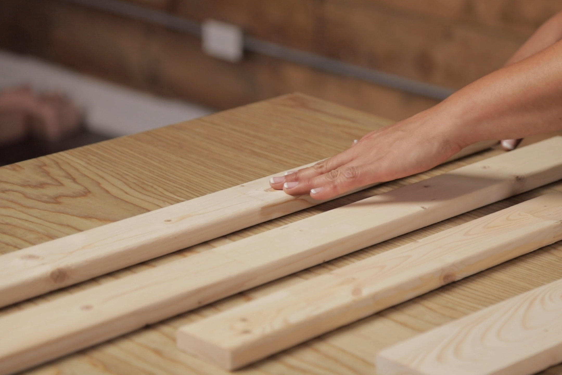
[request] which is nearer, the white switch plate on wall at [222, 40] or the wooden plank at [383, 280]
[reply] wooden plank
